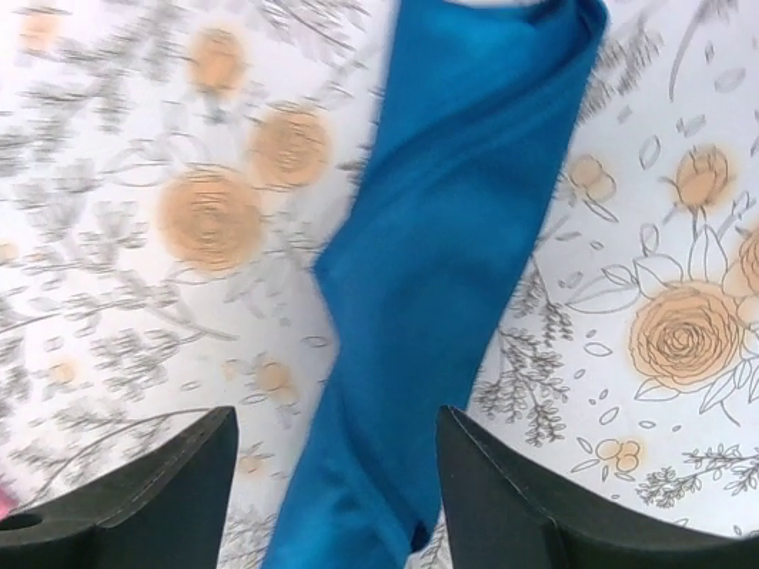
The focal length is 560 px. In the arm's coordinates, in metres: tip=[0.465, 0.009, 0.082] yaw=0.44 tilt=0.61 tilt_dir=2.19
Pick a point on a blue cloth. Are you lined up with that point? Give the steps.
Blue cloth: pixel (420, 270)
Spot straight below the gripper: (353, 368)
Offset right in the image ≈ 0.022 m
Offset up in the image ≈ 0.034 m
Image right, in the arm's axes = (cos(yaw), sin(yaw)) = (cos(0.44), sin(0.44)) = (0.905, 0.426)
Image up, in the arm's axes = (-sin(yaw), cos(yaw)) = (-0.426, 0.905)
Move = offset right * image right + offset up * image up = 0.022 * (0.905, 0.426) + 0.034 * (-0.426, 0.905) = (0.005, 0.040) m
Target = tip + move = (0.465, 0.009) + (0.005, 0.040) = (0.470, 0.049) m
Distance to move = sqrt(0.005^2 + 0.040^2) = 0.040 m
Lined up (within 0.02 m)? 0.040 >= 0.02, so no
